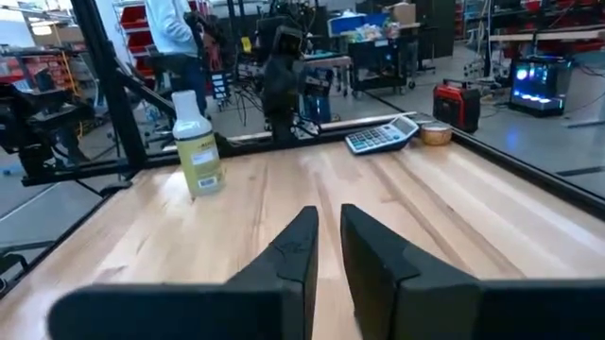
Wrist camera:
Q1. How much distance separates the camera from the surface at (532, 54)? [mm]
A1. Maybe 2936 millimeters.

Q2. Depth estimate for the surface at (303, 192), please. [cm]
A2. 51.8 centimeters from the camera.

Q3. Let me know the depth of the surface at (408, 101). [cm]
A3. Estimated at 376.8 centimeters.

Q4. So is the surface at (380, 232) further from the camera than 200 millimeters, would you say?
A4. no

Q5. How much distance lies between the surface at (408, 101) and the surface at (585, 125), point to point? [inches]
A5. Somewhere around 66.4 inches.

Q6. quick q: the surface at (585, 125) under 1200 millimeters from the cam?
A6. no

